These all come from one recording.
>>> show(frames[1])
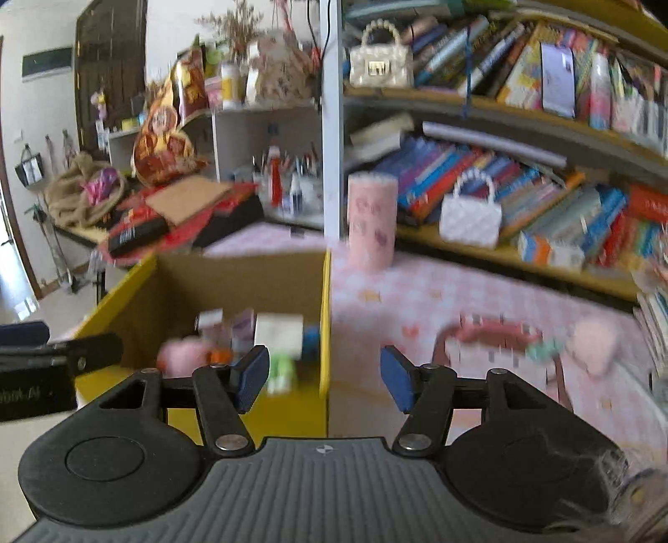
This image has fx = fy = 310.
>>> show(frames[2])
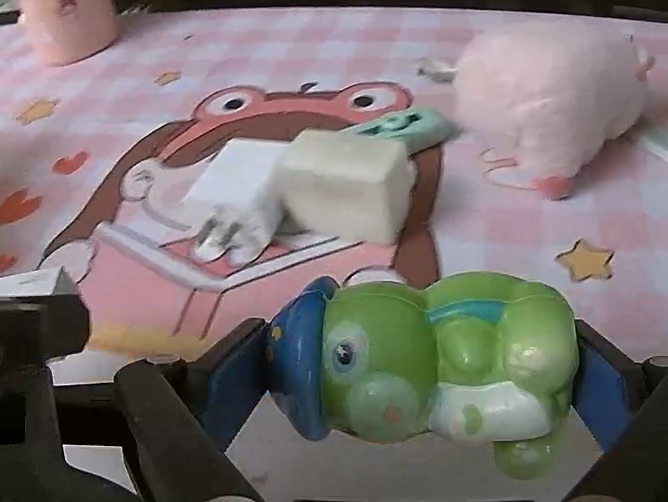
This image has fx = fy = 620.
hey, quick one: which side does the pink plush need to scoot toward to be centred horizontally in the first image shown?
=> Right.
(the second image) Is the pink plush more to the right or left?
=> Right.
